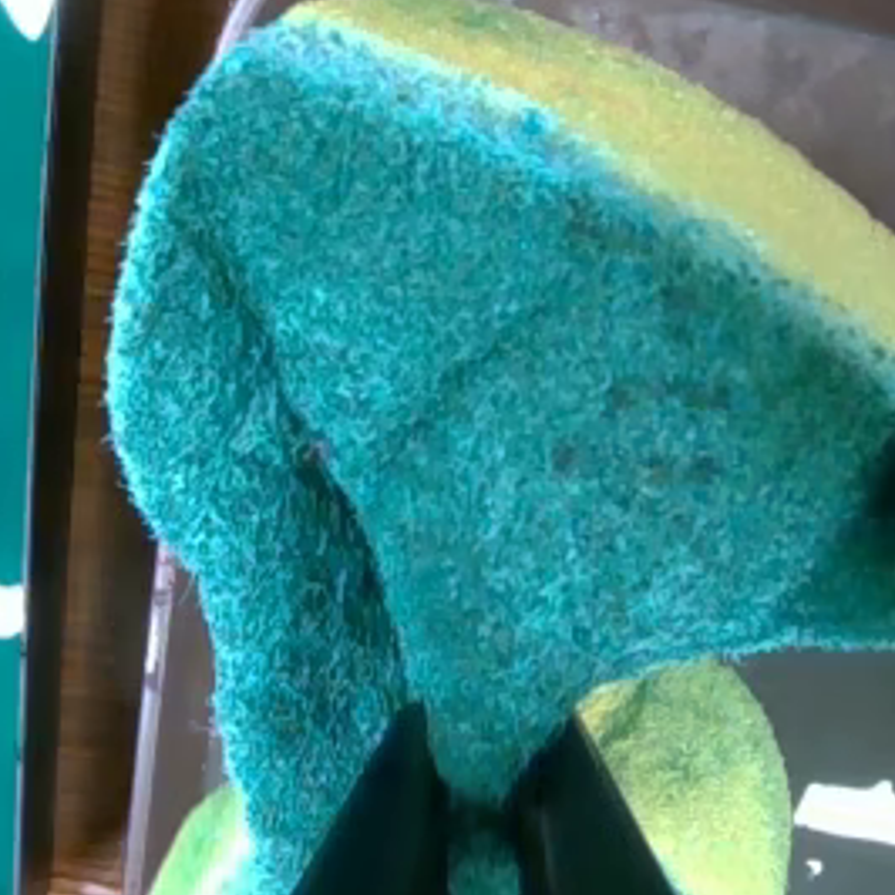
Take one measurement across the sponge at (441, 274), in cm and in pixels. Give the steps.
True size ≈ 5.3 cm
Opposite edges: (331, 2), (606, 682)
Size in the image = √((606 − 331)² + (682 − 2)²) = 734 px
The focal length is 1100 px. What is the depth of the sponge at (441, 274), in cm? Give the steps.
Distance from the camera = focal length × true size / size in the image = 1100 × 5.3 / 734 = 7.9 cm
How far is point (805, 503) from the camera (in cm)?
7.4
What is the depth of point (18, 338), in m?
0.213
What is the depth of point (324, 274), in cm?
7.6
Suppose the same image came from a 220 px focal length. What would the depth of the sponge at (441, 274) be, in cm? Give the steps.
Distance from the camera = focal length × true size / size in the image = 220 × 5.3 / 734 = 1.6 cm
